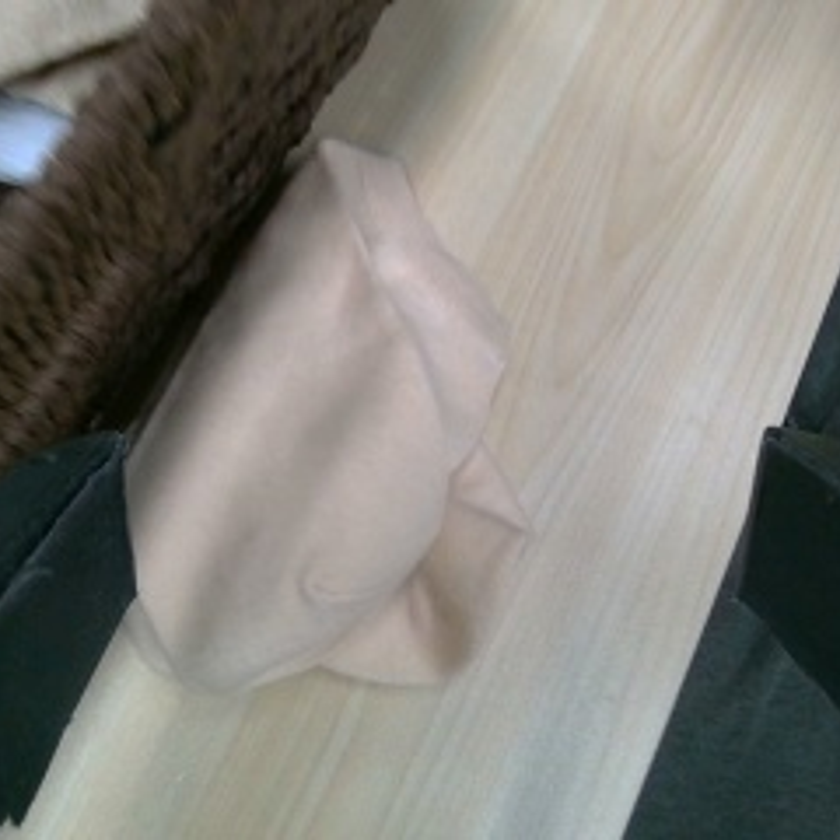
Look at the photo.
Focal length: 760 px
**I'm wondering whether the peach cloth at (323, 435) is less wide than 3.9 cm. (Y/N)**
N

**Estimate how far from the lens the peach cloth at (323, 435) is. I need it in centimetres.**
20.3 cm

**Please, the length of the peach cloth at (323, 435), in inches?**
5.5 in

